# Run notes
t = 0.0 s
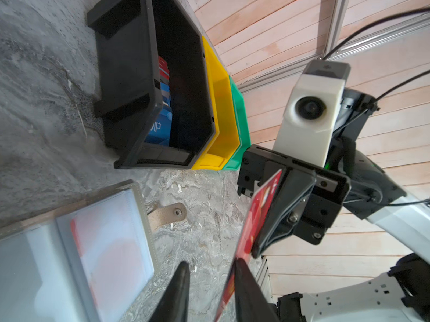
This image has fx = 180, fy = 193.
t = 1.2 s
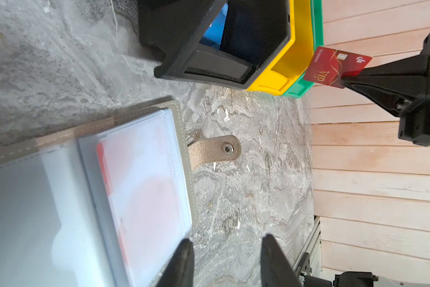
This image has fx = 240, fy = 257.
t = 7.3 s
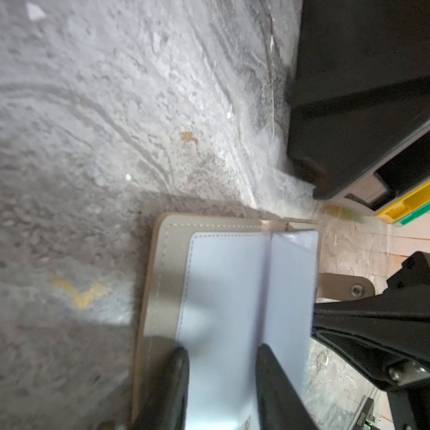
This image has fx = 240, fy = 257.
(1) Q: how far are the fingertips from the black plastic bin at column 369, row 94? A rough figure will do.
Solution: 13 cm
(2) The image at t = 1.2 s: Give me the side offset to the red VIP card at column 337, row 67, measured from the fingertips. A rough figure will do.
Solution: Right 14 cm
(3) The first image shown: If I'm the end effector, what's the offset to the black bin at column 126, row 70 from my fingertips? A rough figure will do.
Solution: Left 8 cm / up 9 cm / forward 13 cm
